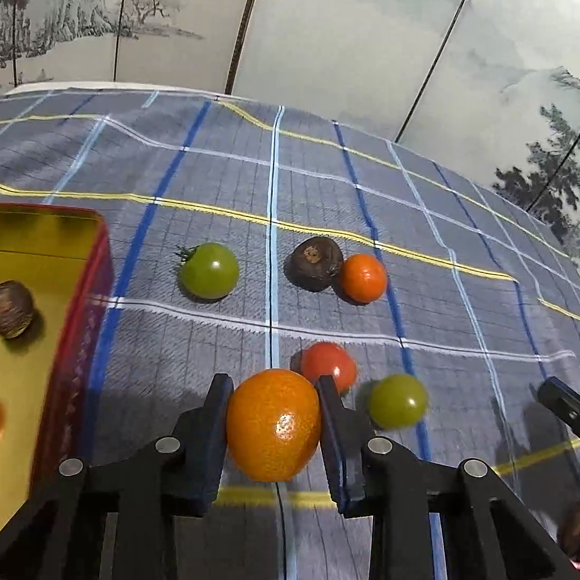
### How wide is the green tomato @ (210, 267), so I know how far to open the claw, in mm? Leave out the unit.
38

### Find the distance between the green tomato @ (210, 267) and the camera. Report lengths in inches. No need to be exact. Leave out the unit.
8

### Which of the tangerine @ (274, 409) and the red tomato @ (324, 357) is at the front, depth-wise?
tangerine

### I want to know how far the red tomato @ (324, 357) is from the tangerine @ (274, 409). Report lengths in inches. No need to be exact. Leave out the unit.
4

